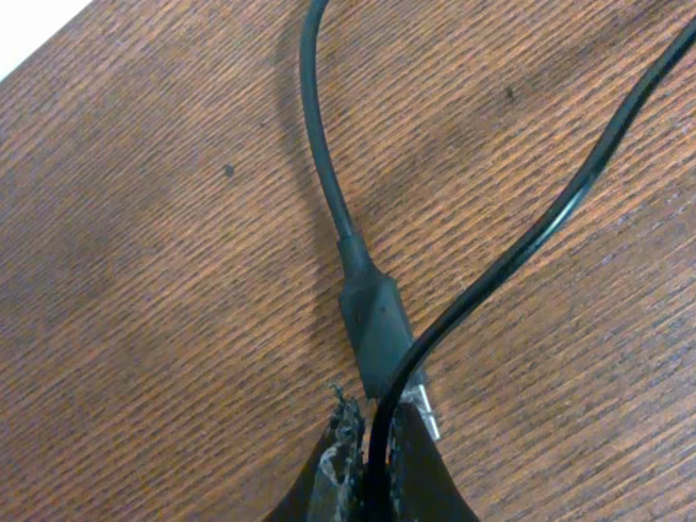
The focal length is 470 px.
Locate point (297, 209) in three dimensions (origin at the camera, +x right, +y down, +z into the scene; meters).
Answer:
(-0.013, -0.014, 0.126)

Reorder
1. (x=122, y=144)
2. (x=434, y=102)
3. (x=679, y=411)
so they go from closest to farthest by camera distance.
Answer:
1. (x=679, y=411)
2. (x=434, y=102)
3. (x=122, y=144)

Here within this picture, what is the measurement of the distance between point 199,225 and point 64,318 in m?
0.051

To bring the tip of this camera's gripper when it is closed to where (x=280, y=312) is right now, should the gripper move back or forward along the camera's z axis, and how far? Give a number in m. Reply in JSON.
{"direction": "forward", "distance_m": 0.029}

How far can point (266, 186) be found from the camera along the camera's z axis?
0.129 meters

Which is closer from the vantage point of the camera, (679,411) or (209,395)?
(679,411)

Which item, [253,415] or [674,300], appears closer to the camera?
[674,300]

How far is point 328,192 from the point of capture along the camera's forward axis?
0.121m

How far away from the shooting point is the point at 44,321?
0.482 feet

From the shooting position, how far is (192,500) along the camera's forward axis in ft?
0.413

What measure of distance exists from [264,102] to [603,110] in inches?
3.44

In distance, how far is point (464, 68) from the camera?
11.6 centimetres

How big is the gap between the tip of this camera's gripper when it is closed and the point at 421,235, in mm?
46

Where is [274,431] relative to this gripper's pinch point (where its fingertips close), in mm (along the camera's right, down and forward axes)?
(-25, 9, 26)

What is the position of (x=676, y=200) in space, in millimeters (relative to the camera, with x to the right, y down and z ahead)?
(73, -13, 98)

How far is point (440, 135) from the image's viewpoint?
11.6 centimetres

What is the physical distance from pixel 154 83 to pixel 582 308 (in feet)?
0.439

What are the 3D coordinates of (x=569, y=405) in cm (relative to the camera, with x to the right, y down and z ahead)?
(4.9, 3.2, 10.1)

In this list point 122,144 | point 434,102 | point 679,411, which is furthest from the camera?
point 122,144

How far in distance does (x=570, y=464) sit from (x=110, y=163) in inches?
5.82

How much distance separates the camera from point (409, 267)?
11.5 cm

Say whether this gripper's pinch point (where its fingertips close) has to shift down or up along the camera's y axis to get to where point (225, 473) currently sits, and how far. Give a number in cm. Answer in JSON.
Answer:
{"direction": "down", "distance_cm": 2.1}

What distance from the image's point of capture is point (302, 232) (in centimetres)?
12.5

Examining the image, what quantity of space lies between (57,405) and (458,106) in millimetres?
140

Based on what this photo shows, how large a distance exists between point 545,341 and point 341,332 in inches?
1.92

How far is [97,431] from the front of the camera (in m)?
0.137

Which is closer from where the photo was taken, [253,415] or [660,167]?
[660,167]
